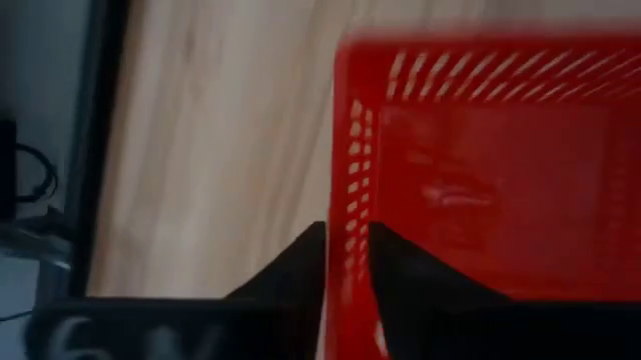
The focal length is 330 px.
Prompt: In order to align with the red basket at pixel (486, 121), should the arm translate left or right?
Response: Right

Prompt: How far does the TCP still need to travel forward to reach the level of the red basket at pixel (486, 121)? Use centimeters.
Response: ~6.0 cm

Prompt: In the gripper's own coordinates, how far up or down is the red basket at pixel (486, 121) from its approach axis? Use centimeters.
Response: 3.0 cm up

